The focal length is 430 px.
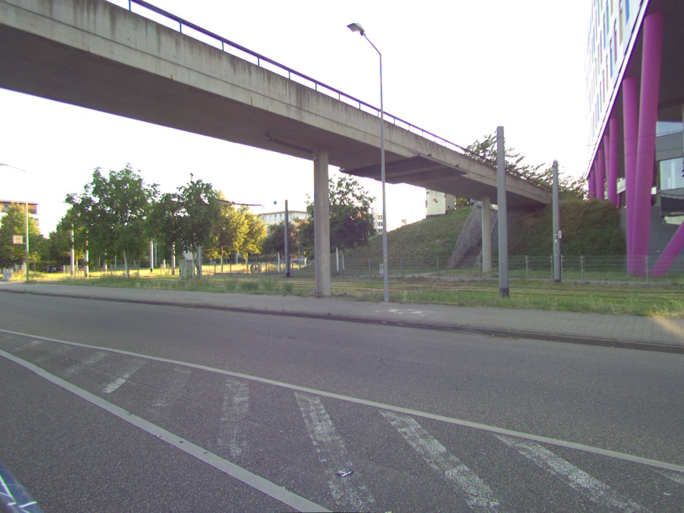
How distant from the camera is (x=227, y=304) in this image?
15121 millimetres

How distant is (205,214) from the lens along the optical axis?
23.8 meters

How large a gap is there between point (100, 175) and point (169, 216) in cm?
796

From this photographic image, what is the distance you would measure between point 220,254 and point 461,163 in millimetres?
37786

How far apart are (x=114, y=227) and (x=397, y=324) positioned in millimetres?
21694

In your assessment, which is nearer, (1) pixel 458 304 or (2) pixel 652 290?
(1) pixel 458 304

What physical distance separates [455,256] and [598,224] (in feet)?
37.0

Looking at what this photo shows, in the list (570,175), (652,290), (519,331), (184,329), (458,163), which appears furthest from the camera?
(570,175)

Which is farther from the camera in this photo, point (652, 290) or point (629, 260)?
point (629, 260)

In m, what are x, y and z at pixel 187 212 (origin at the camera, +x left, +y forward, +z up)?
(8.63, 23.51, 2.38)

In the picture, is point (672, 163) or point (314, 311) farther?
point (672, 163)

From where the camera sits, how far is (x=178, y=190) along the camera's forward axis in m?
23.3

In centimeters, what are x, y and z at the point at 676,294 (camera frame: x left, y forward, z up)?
(-1299, 1692, -143)

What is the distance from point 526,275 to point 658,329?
1832 cm

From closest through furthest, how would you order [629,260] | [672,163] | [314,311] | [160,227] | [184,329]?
[184,329], [314,311], [160,227], [629,260], [672,163]

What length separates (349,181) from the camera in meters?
34.9

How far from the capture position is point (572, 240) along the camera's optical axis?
109ft

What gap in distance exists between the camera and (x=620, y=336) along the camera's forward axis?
8.18 meters

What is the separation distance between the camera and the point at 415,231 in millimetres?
45198

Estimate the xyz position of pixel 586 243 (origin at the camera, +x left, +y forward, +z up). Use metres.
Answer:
(-18.05, 31.92, 0.93)

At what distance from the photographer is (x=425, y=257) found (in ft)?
130

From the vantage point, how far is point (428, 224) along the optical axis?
149 ft

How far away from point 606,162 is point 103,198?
131 ft
